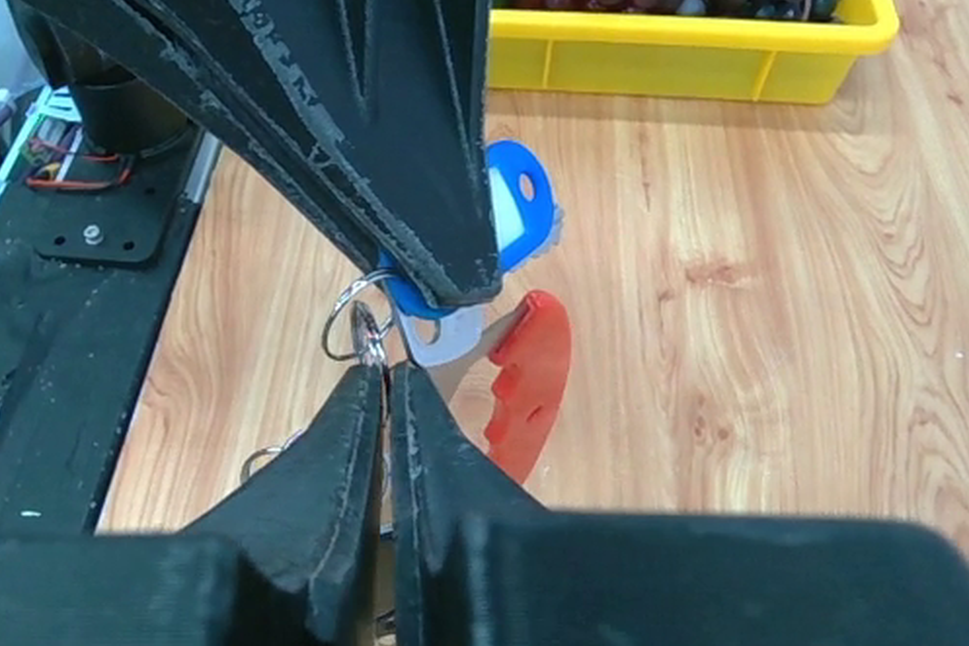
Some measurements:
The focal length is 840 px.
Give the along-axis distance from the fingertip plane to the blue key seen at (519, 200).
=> 3.4 cm forward.
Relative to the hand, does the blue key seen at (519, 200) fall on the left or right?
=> It's right for the blue key seen at (519, 200).
